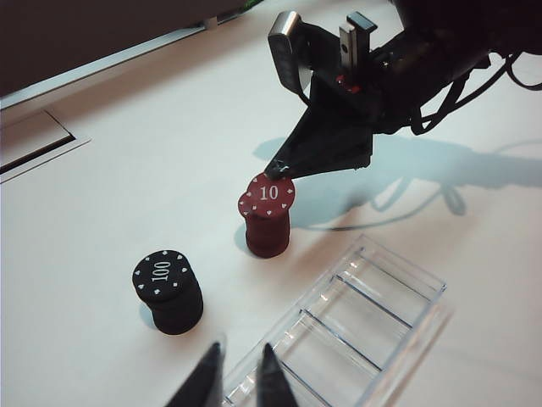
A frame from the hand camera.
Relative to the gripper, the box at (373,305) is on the right.
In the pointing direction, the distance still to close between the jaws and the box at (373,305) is 163 mm.
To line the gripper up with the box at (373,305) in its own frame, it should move 82 mm right and 137 mm down.
